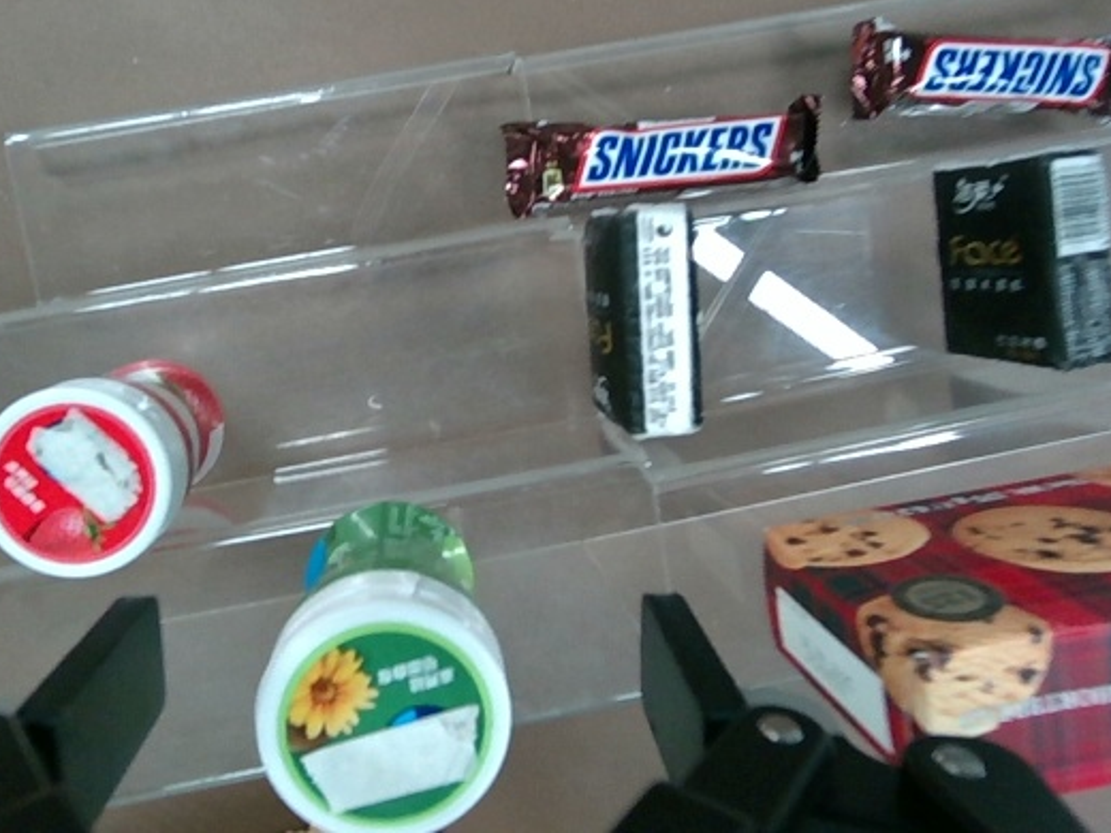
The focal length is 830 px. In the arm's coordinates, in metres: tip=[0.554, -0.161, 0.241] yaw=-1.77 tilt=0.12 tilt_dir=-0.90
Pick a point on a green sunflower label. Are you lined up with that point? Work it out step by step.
Green sunflower label: at (385, 708)
Spot straight below the gripper: (401, 412)
Offset right in the image ≈ -0.004 m
Offset up in the image ≈ -0.028 m
Image right, in the arm's axes = (cos(yaw), sin(yaw)) = (cos(-1.77), sin(-1.77)) = (-0.198, -0.980)
Image up, in the arm's axes = (-sin(yaw), cos(yaw)) = (0.980, -0.198)
Move = offset right × image right + offset up × image up = -0.004 × (-0.198, -0.980) + (-0.028) × (0.980, -0.198) = (-0.027, 0.009) m
Target = tip + move = (0.554, -0.161) + (-0.027, 0.009) = (0.527, -0.152) m
Length of the move = √((-0.027)² + 0.009²) = 0.028 m
Lined up (within 0.02 m)? 0.028 ≥ 0.02, so no
